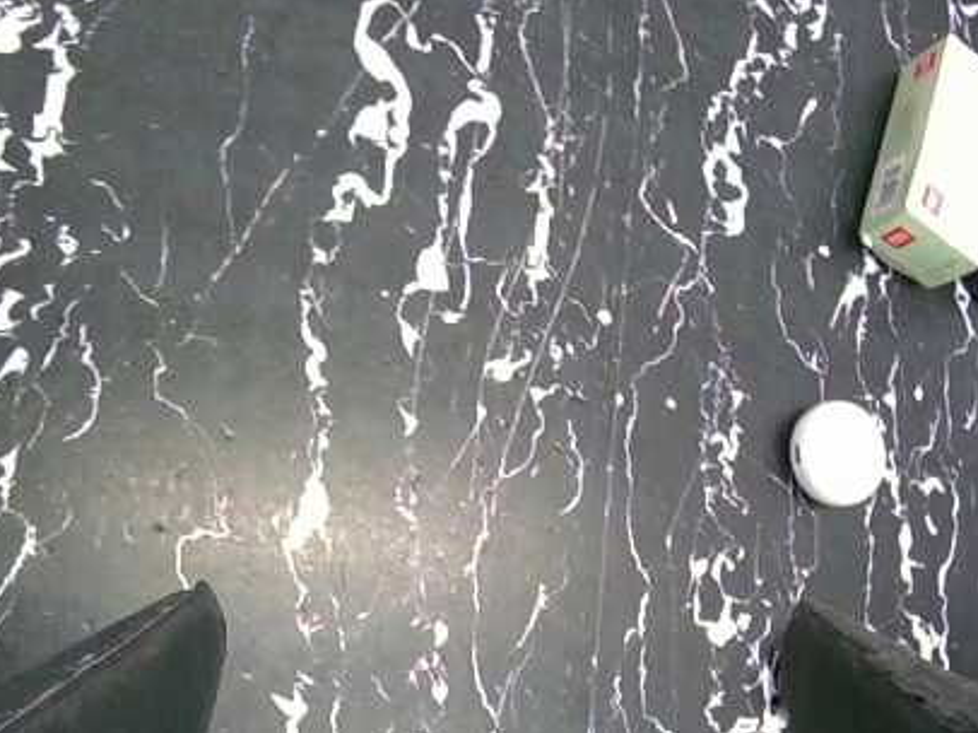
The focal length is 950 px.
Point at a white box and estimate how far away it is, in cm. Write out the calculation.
Pixel: (940, 160)
Edges: (912, 278), (972, 49)
Size in the image = √((972 - 912)² + (278 - 49)²) = 237 px
Actual size ≈ 12.0 cm
Distance from the camera = focal length × actual size / size in the image = 950 × 12.0 / 237 = 48.1 cm
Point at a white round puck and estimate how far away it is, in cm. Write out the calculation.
Pixel: (837, 452)
Edges: (837, 401), (837, 507)
Size in the image = 507 - 401 = 106 px
Actual size ≈ 4.9 cm
Distance from the camera = focal length × actual size / size in the image = 950 × 4.9 / 106 = 43.9 cm
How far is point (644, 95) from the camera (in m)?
0.431
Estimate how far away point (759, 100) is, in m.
0.460
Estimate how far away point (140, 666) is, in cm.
11.7
